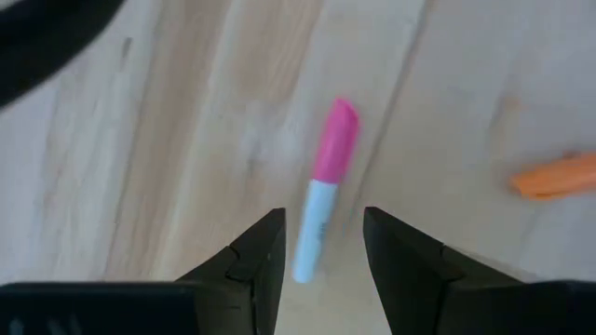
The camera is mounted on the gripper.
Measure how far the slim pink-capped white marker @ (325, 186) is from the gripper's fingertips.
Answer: 3.4 centimeters.
